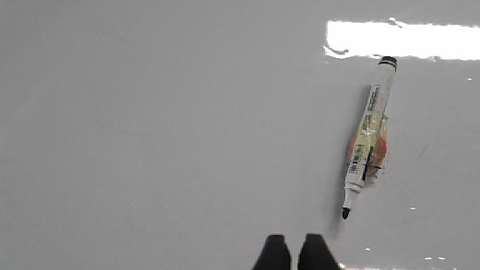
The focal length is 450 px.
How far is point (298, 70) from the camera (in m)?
0.390
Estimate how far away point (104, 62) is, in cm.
38.0
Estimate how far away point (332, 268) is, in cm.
9.6
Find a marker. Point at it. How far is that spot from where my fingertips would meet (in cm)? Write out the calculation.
Where the fingertips would meet: at (294, 267), depth ≈ 11.6 cm
Marker: at (372, 120), depth ≈ 35.1 cm
Ahead = object depth − fingertip depth = 35.1 − 11.6 = 23.5 cm
Right of the fingertips ≈ 5.9 cm
Down from the fingertips ≈ -4.7 cm
Straight-line distance = √(ahead² + right² + down²) = √(23.5² + 5.9² + (-4.7)²) = 24.7 cm
